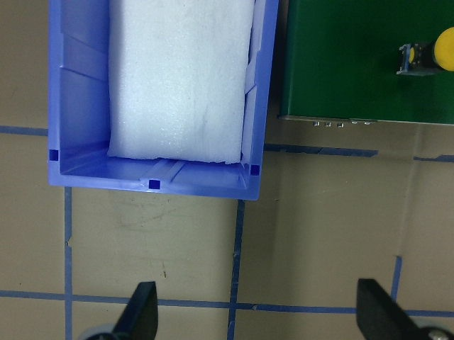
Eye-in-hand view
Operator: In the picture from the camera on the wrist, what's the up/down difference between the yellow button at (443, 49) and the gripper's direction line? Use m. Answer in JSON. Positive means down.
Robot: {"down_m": -0.151}
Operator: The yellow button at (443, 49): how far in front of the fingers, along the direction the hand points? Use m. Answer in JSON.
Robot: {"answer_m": 0.156}
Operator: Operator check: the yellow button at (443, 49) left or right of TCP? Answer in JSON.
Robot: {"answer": "right"}
